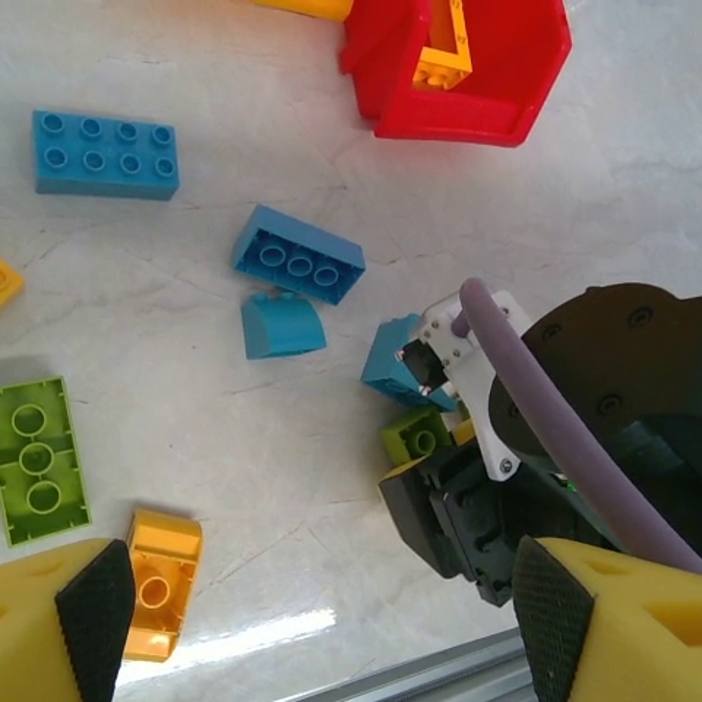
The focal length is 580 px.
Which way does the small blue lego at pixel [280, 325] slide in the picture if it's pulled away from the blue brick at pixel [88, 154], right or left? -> right
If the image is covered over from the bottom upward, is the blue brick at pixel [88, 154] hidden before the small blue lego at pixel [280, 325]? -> no
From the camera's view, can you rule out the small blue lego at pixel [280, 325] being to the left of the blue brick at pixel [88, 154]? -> yes
